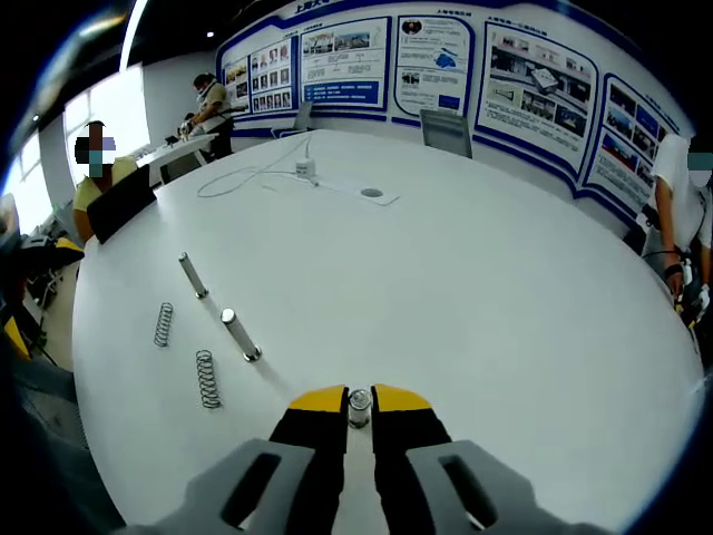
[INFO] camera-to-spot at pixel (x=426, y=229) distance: 33.5 centimetres
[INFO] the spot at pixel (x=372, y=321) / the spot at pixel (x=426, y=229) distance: 18.6 centimetres
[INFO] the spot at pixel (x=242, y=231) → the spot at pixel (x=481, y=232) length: 37.8 centimetres
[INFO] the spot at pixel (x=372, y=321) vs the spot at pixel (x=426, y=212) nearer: the spot at pixel (x=372, y=321)
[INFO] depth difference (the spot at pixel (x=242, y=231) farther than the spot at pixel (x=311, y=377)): 15.0 centimetres
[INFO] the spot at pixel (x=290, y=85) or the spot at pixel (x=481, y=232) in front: the spot at pixel (x=481, y=232)
